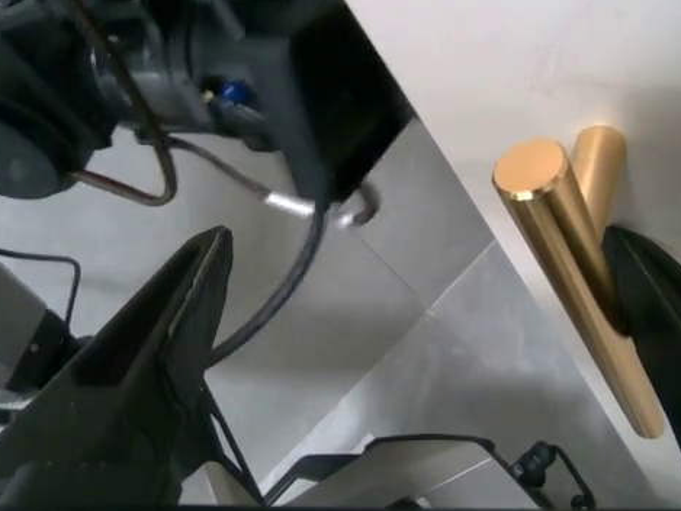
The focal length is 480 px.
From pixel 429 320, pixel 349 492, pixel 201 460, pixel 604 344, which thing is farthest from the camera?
pixel 429 320

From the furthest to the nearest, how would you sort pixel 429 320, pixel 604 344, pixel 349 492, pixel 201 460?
1. pixel 429 320
2. pixel 349 492
3. pixel 201 460
4. pixel 604 344

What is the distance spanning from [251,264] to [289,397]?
12.84 inches

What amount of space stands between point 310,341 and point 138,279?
0.308 meters

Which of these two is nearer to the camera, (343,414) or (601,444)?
(601,444)

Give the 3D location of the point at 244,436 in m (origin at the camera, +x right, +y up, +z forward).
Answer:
(-0.185, -0.355, 0.949)

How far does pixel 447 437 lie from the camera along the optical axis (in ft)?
2.063

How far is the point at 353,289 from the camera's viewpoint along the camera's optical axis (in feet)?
2.705

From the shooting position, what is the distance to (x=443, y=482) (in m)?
0.589

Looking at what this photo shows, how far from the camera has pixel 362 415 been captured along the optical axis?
3.069 ft

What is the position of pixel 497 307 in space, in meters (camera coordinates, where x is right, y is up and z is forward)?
(0.282, -0.093, 0.833)

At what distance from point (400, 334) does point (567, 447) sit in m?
0.369

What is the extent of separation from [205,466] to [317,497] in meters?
0.274

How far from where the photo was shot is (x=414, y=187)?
2.459 feet

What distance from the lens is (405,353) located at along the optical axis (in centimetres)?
92.0

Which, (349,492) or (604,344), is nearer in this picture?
(604,344)

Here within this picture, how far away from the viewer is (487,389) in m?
0.769

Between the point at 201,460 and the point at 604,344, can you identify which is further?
the point at 201,460

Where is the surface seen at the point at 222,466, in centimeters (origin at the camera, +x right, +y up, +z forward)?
(-11.5, -21.0, 48.1)

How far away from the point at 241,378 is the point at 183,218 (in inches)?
13.25

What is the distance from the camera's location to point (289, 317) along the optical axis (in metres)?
0.811

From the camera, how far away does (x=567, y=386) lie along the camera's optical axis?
2.257 feet

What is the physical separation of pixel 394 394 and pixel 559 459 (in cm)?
34.5
